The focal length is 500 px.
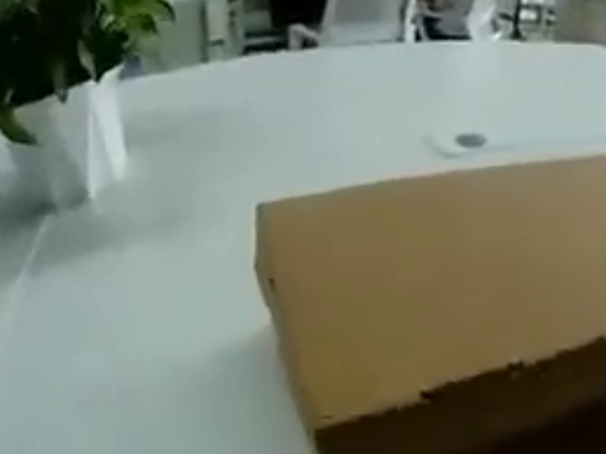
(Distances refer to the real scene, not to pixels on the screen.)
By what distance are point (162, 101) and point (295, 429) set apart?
68.2cm

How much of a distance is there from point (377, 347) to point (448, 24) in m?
2.70

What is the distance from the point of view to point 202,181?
53.5cm

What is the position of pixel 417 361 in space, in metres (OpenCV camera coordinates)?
(0.041, 0.050, 0.177)

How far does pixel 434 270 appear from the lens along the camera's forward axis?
221 mm

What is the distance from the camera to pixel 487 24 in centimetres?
251.7

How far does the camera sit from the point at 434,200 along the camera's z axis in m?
0.27

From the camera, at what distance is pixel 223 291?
0.37 metres

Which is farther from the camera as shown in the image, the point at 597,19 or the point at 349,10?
the point at 597,19

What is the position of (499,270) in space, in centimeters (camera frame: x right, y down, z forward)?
(9.0, 2.0, 21.4)

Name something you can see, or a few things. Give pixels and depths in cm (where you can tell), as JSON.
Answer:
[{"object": "shoe box", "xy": [504, 312], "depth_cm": 19.1}, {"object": "plant", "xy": [43, 3]}]

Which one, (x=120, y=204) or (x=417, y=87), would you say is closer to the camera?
(x=120, y=204)

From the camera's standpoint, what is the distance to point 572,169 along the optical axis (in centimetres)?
28.7

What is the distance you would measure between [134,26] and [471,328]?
1.562 ft

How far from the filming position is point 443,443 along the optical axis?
0.18 meters

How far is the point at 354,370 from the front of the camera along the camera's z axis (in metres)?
0.18

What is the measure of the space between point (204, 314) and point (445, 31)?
102.01 inches

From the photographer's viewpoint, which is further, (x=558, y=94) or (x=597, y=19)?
(x=597, y=19)
